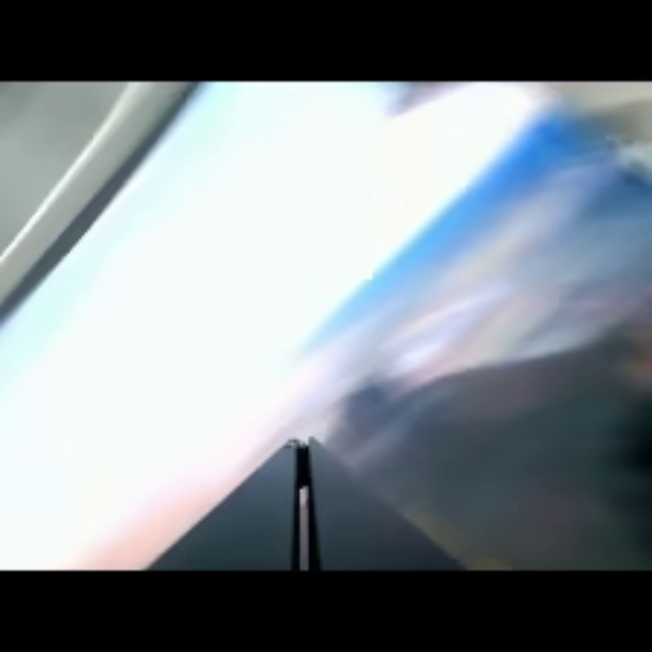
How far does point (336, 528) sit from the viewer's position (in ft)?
0.392

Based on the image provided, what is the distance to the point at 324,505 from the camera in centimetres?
13.0

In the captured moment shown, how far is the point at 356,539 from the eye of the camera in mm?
112

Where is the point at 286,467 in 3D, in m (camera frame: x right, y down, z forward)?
(0.001, 0.023, 0.149)

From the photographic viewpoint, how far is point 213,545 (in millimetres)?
110

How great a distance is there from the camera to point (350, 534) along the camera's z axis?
0.114 m

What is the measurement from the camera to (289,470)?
147mm

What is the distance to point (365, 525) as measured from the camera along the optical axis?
0.118m

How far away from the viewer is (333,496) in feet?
0.430

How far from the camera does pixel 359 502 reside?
12.9 centimetres
